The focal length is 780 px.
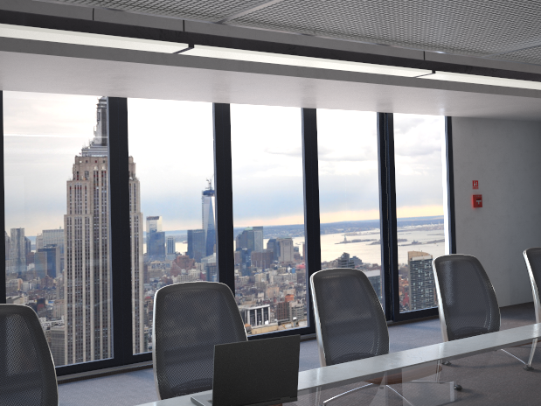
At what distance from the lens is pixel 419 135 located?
9.64m

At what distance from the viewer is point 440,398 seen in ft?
10.4

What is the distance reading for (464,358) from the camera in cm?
389

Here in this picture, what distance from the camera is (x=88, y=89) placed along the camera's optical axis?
665 cm

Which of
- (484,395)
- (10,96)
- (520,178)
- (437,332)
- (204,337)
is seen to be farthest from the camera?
(520,178)

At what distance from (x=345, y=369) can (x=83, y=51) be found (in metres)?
2.81

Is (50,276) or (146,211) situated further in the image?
(146,211)

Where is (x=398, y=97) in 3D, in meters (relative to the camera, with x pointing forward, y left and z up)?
(7.68, -1.29, 1.06)

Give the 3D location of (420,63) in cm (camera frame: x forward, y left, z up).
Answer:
(550, -108, 100)

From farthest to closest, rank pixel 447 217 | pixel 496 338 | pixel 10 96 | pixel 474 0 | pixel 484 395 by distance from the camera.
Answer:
pixel 447 217, pixel 10 96, pixel 496 338, pixel 484 395, pixel 474 0

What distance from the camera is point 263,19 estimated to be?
3160 mm

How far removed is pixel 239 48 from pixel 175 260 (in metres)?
3.54

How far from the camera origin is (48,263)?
7.03 m

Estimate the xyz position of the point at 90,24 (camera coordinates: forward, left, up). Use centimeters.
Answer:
(409, 94, 94)

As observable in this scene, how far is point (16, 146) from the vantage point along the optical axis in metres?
6.87

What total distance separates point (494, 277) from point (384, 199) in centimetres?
220

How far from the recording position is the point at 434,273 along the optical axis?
16.2ft

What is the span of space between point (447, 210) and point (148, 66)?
5.48 m

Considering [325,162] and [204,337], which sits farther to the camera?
[325,162]

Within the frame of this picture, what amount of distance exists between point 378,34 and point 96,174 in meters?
4.37

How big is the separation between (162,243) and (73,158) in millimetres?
1196

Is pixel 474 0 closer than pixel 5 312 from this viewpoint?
Yes

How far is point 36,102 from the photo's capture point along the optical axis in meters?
6.97
